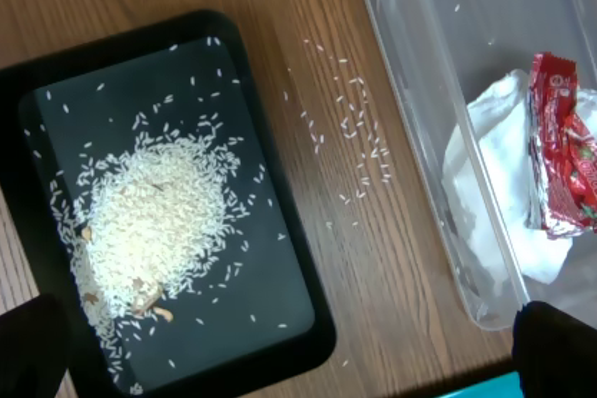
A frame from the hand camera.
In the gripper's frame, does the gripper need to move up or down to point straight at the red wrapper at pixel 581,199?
down
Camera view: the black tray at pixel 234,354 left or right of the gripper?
left
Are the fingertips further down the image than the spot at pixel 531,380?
no
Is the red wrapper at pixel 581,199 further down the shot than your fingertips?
no
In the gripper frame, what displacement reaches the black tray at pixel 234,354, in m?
0.049 m left; 0.231 m down; 0.191 m forward
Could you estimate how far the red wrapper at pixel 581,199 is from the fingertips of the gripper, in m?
0.314 m
